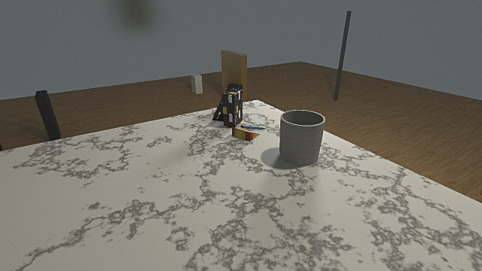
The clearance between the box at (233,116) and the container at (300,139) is 20 cm.
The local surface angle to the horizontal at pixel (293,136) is 89°.
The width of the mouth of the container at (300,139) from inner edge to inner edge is 10 cm.
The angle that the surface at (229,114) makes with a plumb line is 0°.
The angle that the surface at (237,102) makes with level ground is 90°.
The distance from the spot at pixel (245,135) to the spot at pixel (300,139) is 21 cm.
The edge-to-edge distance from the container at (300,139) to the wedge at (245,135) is 10 cm.
